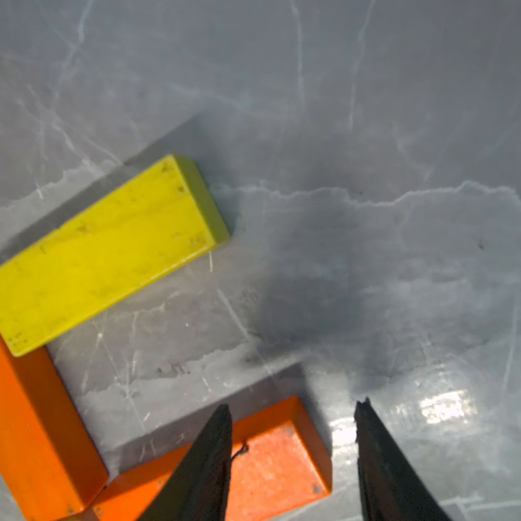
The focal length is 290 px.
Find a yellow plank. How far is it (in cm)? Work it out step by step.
Position in the image: (154, 225)
Endpoints: (78, 215), (124, 296)
Size in pixels = √((124 − 78)² + (296 − 215)²) = 93 px
Real size ≈ 2.9 cm
Depth = focal length × real size ÷ size in pixels = 290 × 2.9 ÷ 93 = 9.0 cm
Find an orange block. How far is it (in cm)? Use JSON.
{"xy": [13, 393], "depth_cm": 11.1}
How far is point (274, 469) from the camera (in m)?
0.100
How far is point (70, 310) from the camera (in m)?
0.101
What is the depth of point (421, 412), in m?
0.106
